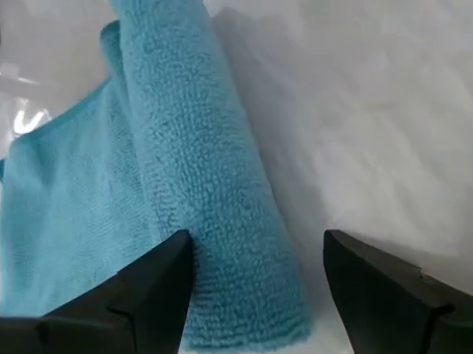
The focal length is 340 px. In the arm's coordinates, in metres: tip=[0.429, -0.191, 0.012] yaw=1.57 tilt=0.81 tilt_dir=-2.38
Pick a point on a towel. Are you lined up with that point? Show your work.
Towel: pixel (139, 167)
Where the gripper would land if lowered vertically: (264, 248)
Offset right in the image: about -0.046 m
Offset up in the image: about 0.031 m
Image right, in the arm's axes = (cos(yaw), sin(yaw)) = (cos(1.57), sin(1.57)) = (0.001, 1.000)
Image up, in the arm's axes = (-sin(yaw), cos(yaw)) = (-1.000, 0.001)
Move = offset right * image right + offset up * image up = -0.046 * (0.001, 1.000) + 0.031 * (-1.000, 0.001) = (-0.031, -0.046) m
New position = tip + move = (0.429, -0.191) + (-0.031, -0.046) = (0.398, -0.237) m
Distance to move = sqrt((-0.031)^2 + (-0.046)^2) = 0.055 m
Lined up (within 0.02 m)? 0.055 >= 0.02, so no
